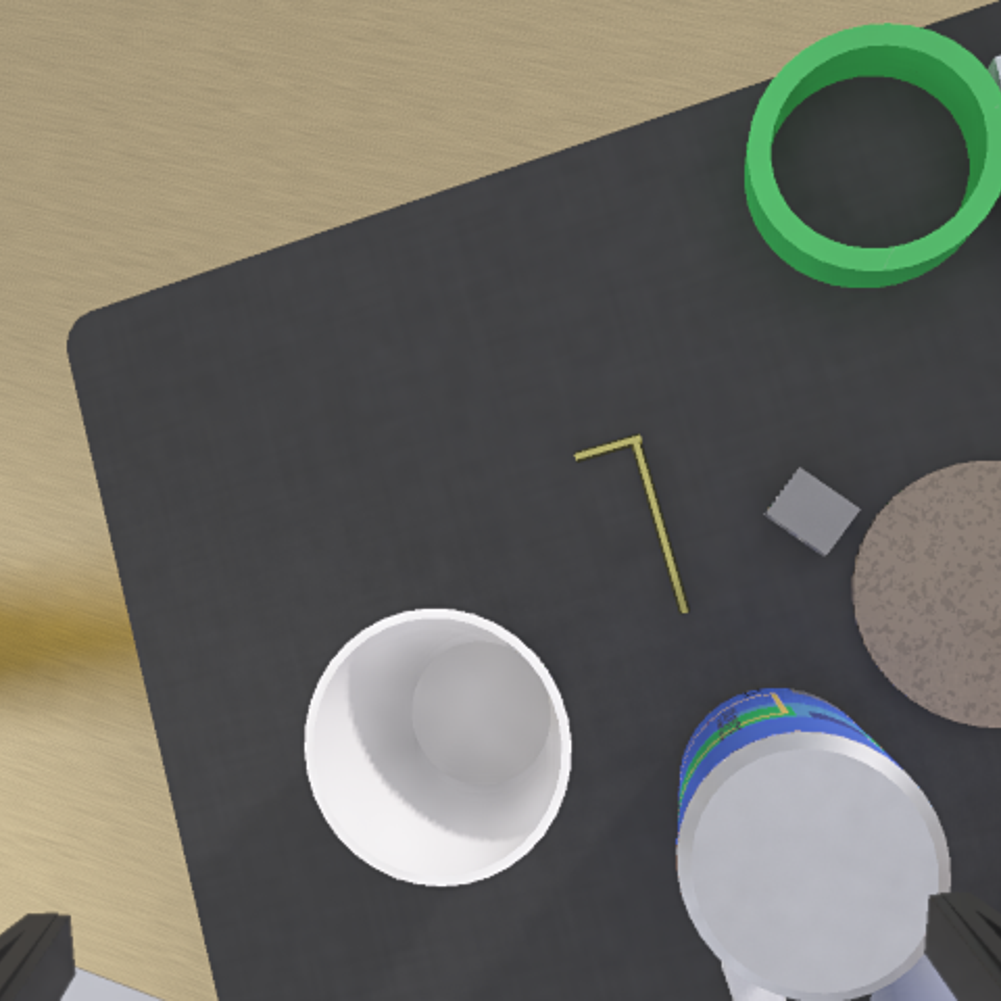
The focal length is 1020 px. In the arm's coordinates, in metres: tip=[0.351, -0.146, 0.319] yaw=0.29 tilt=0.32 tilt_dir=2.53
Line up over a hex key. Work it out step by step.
Hex key: pixel (653, 507)
Where the gripper would land: (630, 679)
Offset right in the image ≈ 0.011 m
Offset up in the image ≈ 0.068 m
Image right, in the arm's axes = (cos(yaw), sin(yaw)) = (cos(0.29), sin(0.29)) = (0.958, 0.286)
Image up, in the arm's axes = (-sin(yaw), cos(yaw)) = (-0.286, 0.958)
Move = offset right * image right + offset up * image up = 0.011 * (0.958, 0.286) + 0.068 * (-0.286, 0.958) = (-0.009, 0.068) m
Goal = tip + move = (0.351, -0.146) + (-0.009, 0.068) = (0.342, -0.078) m
Length of the move = sqrt((-0.009)^2 + 0.068^2) = 0.069 m
Lined up already (within 0.02 m)? 0.069 >= 0.02, so no
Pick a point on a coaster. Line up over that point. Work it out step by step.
Coaster: pixel (993, 593)
Where the gripper would land: (630, 679)
Offset right in the image ≈ 0.134 m
Offset up in the image ≈ 0.033 m
Image right, in the arm's axes = (cos(yaw), sin(yaw)) = (cos(0.29), sin(0.29)) = (0.958, 0.286)
Image up, in the arm's axes = (-sin(yaw), cos(yaw)) = (-0.286, 0.958)
Move = offset right * image right + offset up * image up = 0.134 * (0.958, 0.286) + 0.033 * (-0.286, 0.958) = (0.119, 0.070) m
Goal = tip + move = (0.351, -0.146) + (0.119, 0.070) = (0.470, -0.076) m
Length of the move = sqrt(0.119^2 + 0.070^2) = 0.138 m
Lined up already (within 0.02 m)? 0.138 >= 0.02, so no
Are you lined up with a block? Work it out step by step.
Block: pixel (812, 511)
Where the gripper would land: (630, 679)
Offset right in the image ≈ 0.069 m
Offset up in the image ≈ 0.064 m
Image right, in the arm's axes = (cos(yaw), sin(yaw)) = (cos(0.29), sin(0.29)) = (0.958, 0.286)
Image up, in the arm's axes = (-sin(yaw), cos(yaw)) = (-0.286, 0.958)
Move = offset right * image right + offset up * image up = 0.069 * (0.958, 0.286) + 0.064 * (-0.286, 0.958) = (0.048, 0.081) m
Goal = tip + move = (0.351, -0.146) + (0.048, 0.081) = (0.399, -0.065) m
Length of the move = sqrt(0.048^2 + 0.081^2) = 0.094 m
Lined up (within 0.02 m)? 0.094 >= 0.02, so no
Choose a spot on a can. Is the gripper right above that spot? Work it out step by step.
Can: pixel (806, 847)
Where the gripper would land: (630, 679)
Offset right in the image ≈ 0.054 m
Offset up in the image ≈ -0.033 m
Image right, in the arm's axes = (cos(yaw), sin(yaw)) = (cos(0.29), sin(0.29)) = (0.958, 0.286)
Image up, in the arm's axes = (-sin(yaw), cos(yaw)) = (-0.286, 0.958)
Move = offset right * image right + offset up * image up = 0.054 * (0.958, 0.286) + (-0.033) * (-0.286, 0.958) = (0.061, -0.016) m
Goal = tip + move = (0.351, -0.146) + (0.061, -0.016) = (0.412, -0.162) m
Length of the move = sqrt(0.061^2 + (-0.016)^2) = 0.063 m
Lined up (within 0.02 m)? 0.063 >= 0.02, so no
